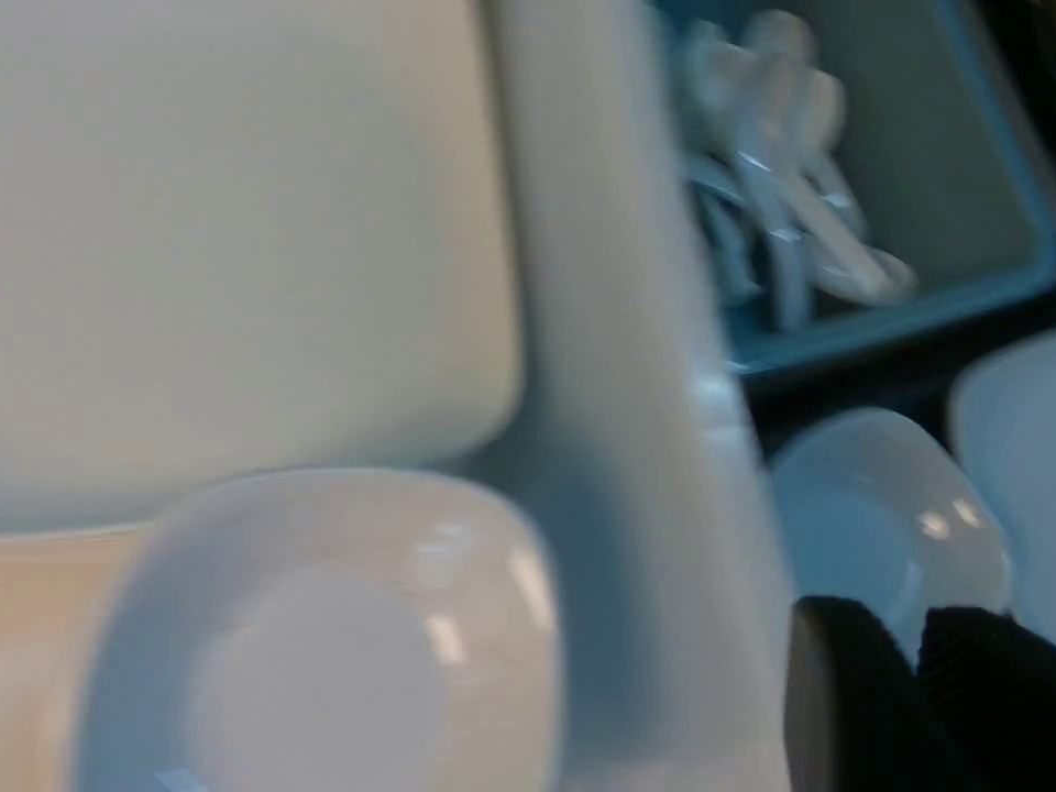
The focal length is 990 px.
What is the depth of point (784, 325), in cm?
49.3
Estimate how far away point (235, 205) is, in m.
0.354
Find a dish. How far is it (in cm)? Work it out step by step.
Pixel: (326, 656)
Edges: (100, 631), (557, 631)
Apparent size = 557 - 100 = 457 px
Real size: about 11.4 cm
Distance from the camera = focal length * real size / apparent size = 990 * 11.4 / 457 = 24.7 cm
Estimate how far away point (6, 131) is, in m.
0.336
